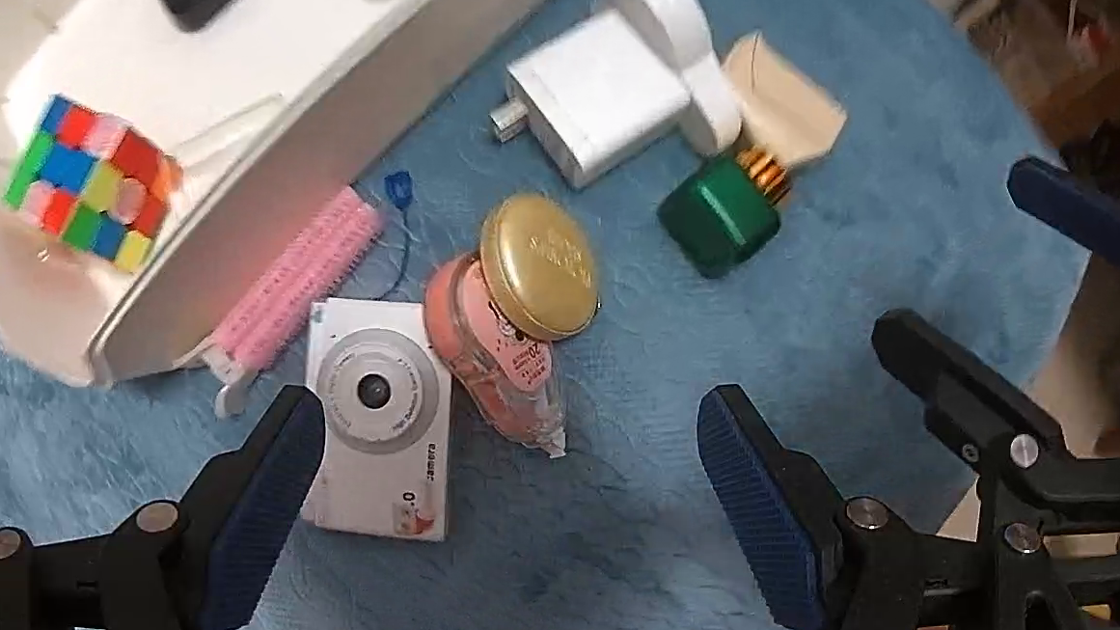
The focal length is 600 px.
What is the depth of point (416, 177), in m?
0.245
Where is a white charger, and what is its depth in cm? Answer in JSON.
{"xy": [601, 100], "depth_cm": 22.0}
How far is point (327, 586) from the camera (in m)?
0.205
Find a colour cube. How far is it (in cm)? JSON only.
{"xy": [92, 184], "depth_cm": 19.0}
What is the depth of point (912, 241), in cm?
23.3
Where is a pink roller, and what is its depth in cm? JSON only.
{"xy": [302, 284], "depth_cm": 21.5}
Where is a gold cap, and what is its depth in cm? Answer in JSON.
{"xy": [538, 269], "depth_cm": 19.9}
